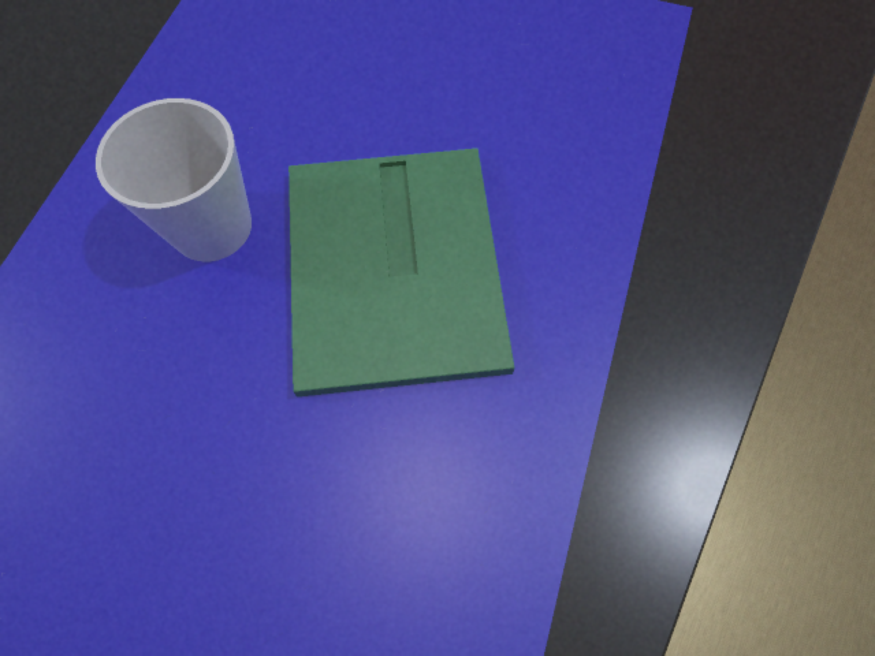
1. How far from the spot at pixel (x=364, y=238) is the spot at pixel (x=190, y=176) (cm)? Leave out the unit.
11.9
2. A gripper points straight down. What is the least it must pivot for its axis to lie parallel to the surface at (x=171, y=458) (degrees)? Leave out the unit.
90
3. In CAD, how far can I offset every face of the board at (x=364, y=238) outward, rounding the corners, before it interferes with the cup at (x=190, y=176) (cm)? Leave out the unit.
2.5
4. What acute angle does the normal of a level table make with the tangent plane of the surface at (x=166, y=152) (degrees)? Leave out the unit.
9
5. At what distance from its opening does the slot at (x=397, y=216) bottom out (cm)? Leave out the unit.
0.5
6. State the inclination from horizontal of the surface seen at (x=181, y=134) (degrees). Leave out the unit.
81
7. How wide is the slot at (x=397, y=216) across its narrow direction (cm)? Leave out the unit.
1.8
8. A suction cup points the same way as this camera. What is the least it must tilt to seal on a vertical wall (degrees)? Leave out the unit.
67
